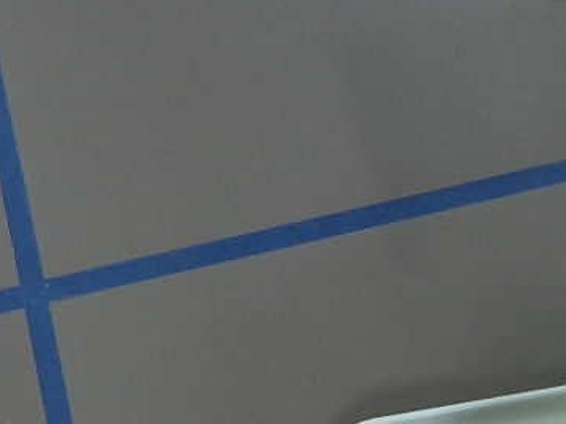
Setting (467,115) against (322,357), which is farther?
(467,115)

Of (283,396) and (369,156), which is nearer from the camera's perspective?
(283,396)

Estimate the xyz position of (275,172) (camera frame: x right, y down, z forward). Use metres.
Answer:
(-0.003, -0.017, 0.321)

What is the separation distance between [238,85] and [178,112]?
0.029 meters

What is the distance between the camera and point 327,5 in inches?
13.29

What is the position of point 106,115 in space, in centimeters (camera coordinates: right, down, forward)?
(-7.7, -4.2, 32.2)

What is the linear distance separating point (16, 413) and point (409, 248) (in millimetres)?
178

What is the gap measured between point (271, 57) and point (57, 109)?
0.316ft

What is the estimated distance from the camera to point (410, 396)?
30.5 centimetres

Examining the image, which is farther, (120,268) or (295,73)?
(295,73)

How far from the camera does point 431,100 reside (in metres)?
0.332

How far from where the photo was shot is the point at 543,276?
1.046 ft

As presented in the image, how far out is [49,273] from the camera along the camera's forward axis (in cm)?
30.7

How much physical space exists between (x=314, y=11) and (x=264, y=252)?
4.43 inches

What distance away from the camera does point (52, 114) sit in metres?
0.321

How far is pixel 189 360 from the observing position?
30.3 cm

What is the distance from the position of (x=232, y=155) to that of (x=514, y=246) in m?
0.130

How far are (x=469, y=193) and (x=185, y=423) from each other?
6.20 inches

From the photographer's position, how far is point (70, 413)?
0.296 meters

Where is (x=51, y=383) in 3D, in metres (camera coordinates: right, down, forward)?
(-0.095, 0.070, 0.298)

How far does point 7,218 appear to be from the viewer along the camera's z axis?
0.310 m
